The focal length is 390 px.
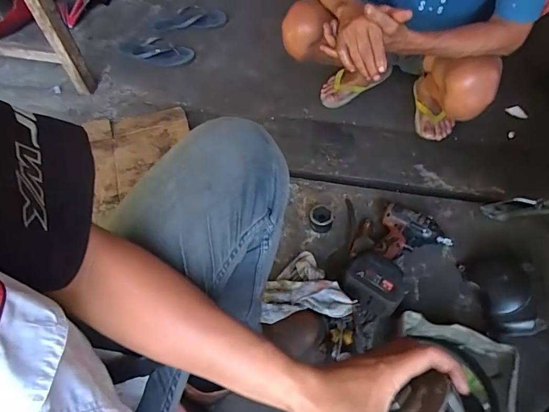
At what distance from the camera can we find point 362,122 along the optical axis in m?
1.20

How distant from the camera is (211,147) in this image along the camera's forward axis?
0.43 meters

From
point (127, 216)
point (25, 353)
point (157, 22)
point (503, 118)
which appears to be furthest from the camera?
point (157, 22)

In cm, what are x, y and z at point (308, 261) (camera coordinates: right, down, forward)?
(7.3, 12.1, 84.7)

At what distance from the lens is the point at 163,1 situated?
5.954 ft

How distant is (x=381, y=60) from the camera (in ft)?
2.26

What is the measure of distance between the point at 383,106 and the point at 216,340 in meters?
1.03

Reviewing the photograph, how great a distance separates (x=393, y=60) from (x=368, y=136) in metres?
0.26

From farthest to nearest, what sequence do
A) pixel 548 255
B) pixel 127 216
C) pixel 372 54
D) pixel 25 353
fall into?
pixel 548 255 > pixel 372 54 > pixel 127 216 > pixel 25 353

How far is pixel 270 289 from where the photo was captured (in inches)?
31.56

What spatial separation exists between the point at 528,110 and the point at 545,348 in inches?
30.77

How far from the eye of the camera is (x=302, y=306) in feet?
2.47

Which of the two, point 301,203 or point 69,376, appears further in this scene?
point 301,203

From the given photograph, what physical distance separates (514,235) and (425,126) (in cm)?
40.0

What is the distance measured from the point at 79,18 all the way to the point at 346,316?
1.75 m

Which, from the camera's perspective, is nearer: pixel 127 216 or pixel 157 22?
pixel 127 216

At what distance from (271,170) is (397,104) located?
88.4cm

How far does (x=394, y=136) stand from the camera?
1.15 metres

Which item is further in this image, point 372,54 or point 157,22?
point 157,22

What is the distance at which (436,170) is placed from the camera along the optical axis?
100.3 centimetres

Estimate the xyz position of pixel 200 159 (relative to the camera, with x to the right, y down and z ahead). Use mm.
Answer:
(-80, -51, 423)

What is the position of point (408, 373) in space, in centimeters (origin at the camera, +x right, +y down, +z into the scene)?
(11.9, 14.9, 34.9)

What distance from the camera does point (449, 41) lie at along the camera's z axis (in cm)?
75.4
